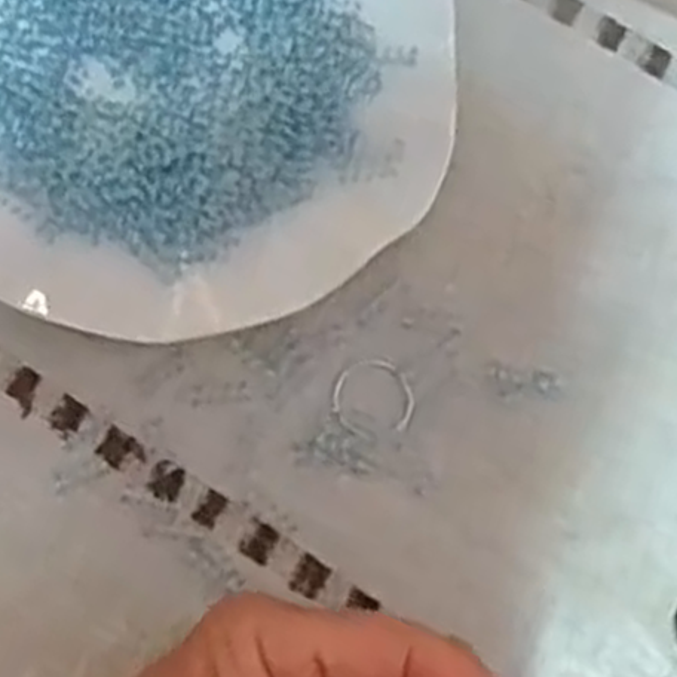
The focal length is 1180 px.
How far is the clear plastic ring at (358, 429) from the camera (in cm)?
36.5
